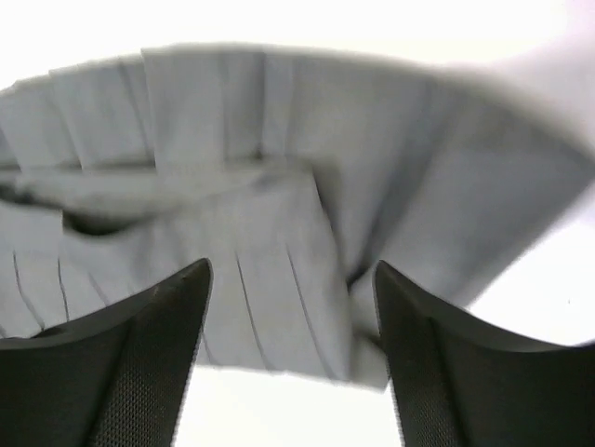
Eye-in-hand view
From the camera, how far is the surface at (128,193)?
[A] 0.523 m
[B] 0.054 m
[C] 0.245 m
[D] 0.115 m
C
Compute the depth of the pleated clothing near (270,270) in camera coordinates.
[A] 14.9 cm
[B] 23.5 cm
B
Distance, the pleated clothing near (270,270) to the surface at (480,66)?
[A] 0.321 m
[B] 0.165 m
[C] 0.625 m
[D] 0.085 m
B
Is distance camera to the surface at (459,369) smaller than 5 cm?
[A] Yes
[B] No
B
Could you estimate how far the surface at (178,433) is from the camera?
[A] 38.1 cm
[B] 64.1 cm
A
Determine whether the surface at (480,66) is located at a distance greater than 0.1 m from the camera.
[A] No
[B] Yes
B
